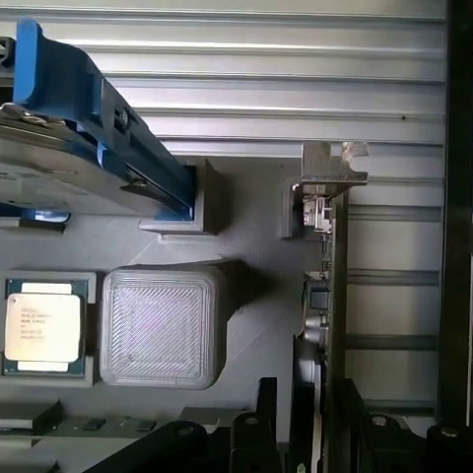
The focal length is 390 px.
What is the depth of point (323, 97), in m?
0.239
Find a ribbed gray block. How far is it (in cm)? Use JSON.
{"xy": [164, 326], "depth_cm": 9.0}
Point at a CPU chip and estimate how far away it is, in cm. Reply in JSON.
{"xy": [43, 328], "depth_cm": 21.3}
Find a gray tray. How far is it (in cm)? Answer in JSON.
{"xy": [258, 297], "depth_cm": 22.8}
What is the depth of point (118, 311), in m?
0.090
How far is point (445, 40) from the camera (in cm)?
22.9
